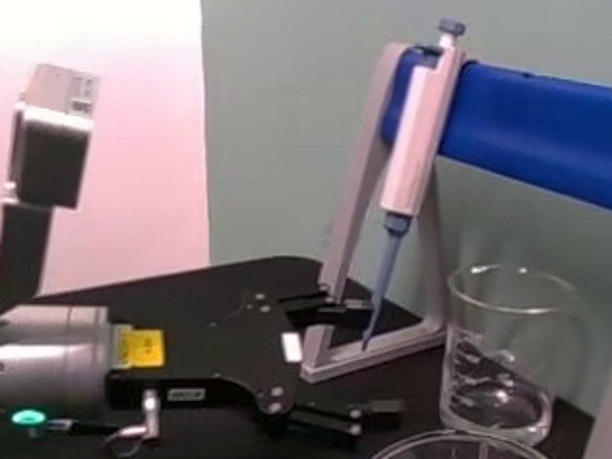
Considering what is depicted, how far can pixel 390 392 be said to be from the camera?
24.36 inches

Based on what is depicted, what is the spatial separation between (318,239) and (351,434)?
0.547 meters

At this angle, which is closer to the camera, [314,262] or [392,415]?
[392,415]

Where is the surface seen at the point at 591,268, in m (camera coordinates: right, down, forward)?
(0.226, 0.030, 0.579)

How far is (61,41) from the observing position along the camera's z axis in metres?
1.008

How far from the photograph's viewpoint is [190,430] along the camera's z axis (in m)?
0.564

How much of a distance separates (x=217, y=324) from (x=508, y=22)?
361 mm

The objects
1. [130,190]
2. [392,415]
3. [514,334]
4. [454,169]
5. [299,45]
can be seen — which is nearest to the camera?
[392,415]

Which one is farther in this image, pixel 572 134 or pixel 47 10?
pixel 47 10

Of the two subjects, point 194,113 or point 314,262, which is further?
point 194,113

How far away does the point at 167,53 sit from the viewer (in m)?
1.073

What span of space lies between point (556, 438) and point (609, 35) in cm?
30.0

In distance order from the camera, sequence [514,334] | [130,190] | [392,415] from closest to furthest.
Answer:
[392,415], [514,334], [130,190]

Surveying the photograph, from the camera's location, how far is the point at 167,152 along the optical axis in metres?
1.116

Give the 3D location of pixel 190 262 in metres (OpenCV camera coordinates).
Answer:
(-0.169, 0.052, 1.189)

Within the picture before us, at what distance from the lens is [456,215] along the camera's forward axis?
710 mm

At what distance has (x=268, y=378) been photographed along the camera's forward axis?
39.5 cm

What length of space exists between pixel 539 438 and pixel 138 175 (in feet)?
2.391

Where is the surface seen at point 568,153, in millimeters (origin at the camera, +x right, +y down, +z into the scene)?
(160, -47, 454)

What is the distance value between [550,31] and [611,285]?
0.660 feet

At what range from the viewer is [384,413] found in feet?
1.289

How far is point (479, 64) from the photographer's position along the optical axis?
0.528 metres

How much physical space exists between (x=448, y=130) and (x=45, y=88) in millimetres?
304
